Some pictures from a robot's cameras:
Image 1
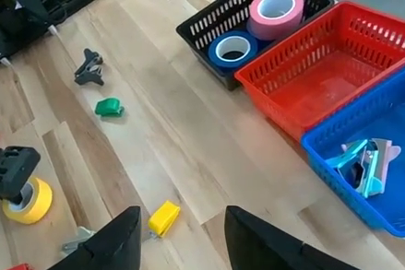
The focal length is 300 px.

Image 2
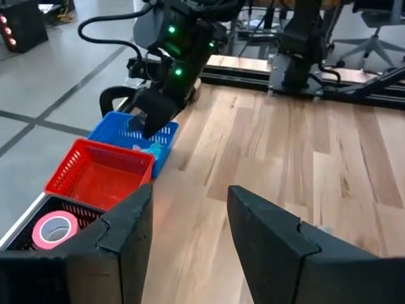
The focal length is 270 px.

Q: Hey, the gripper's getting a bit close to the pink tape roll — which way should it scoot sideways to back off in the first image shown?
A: left
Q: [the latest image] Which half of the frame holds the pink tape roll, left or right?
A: left
